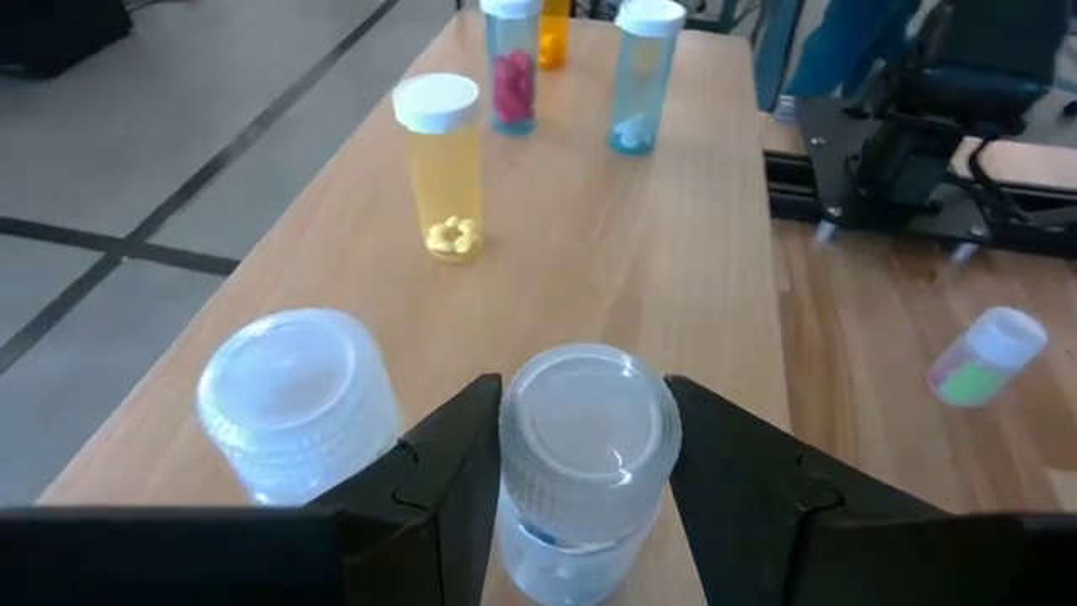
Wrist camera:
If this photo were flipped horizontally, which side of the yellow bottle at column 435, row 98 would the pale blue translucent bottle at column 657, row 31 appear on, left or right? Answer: Left
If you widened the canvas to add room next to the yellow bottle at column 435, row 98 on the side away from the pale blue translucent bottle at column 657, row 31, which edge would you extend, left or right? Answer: Left
